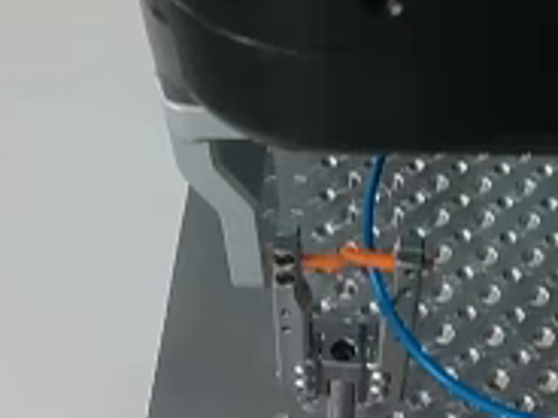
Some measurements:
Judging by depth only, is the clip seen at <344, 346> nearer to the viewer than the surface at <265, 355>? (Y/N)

Y

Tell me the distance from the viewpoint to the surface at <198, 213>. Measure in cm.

Around 41.0 centimetres

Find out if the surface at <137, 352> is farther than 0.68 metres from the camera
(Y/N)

N

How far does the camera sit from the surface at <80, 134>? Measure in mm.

Around 459 millimetres

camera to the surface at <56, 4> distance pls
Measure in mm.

Around 528 millimetres

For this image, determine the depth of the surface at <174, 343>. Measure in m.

Around 0.368 metres

